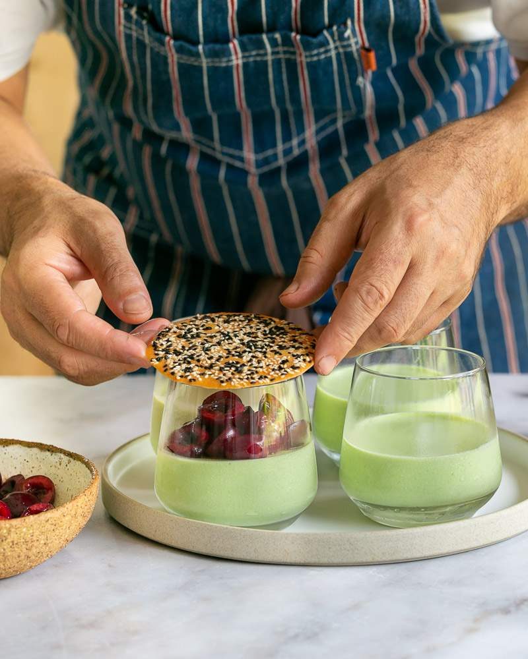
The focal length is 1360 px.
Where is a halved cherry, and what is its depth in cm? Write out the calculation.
Position in the image: (220, 410)
Edge pixels: (202, 423), (237, 397)
Size in the image = √((237 - 202)² + (423 - 397)²) = 44 px
Real size ≈ 2.3 cm
Depth = focal length × real size / size in the image = 1360 × 2.3 / 44 = 71.1 cm
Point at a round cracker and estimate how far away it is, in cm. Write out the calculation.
Position in the image: (231, 350)
Edge pixels: (146, 351), (314, 348)
Size in the image = √((314 - 146)² + (351 - 348)²) = 168 px
Real size ≈ 9.2 cm
Depth = focal length × real size / size in the image = 1360 × 9.2 / 168 = 74.5 cm
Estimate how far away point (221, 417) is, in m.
0.716
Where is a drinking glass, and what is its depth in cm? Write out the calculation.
Position in the image: (420, 436)
Edge pixels: (417, 524), (421, 345)
Size in the image = √((421 - 417)² + (524 - 345)²) = 179 px
Real size ≈ 9.6 cm
Depth = focal length × real size / size in the image = 1360 × 9.6 / 179 = 72.9 cm
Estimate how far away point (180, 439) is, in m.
0.733
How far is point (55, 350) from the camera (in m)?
0.804
